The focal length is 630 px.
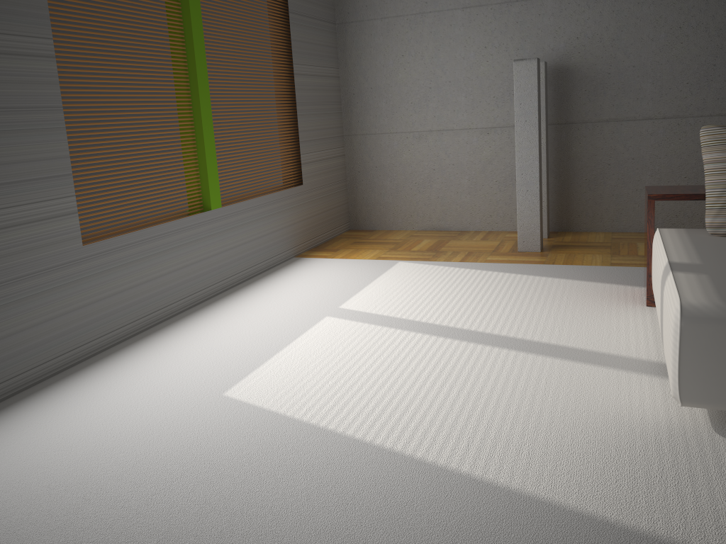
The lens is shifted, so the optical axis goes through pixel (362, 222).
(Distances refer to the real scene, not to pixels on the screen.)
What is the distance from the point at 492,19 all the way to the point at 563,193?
1.89m

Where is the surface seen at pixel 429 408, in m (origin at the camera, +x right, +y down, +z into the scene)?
(0.30, 0.83, 2.80)

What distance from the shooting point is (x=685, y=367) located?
243 centimetres

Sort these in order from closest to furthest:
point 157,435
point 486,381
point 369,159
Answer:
point 157,435
point 486,381
point 369,159

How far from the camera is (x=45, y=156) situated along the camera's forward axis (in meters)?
3.40

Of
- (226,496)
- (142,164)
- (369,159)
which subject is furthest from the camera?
(369,159)

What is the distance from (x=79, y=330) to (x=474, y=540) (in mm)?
2635

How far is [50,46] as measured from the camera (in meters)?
3.44

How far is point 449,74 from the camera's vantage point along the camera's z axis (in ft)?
21.5

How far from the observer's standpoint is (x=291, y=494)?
222 centimetres

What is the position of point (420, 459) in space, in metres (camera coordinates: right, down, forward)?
(0.22, 0.91, 2.40)

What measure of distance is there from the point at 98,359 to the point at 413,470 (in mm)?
2201

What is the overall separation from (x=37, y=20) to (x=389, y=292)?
283cm

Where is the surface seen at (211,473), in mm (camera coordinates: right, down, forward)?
(-578, 962, 2393)

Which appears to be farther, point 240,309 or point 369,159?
point 369,159

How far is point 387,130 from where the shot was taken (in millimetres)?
6902

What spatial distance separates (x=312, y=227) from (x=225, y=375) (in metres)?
3.17

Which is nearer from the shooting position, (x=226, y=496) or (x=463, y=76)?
(x=226, y=496)

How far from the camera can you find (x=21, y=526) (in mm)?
2145

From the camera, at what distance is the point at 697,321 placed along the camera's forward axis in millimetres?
2388

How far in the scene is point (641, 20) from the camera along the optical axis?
579 centimetres

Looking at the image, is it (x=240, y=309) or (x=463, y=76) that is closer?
(x=240, y=309)

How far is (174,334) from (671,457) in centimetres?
291
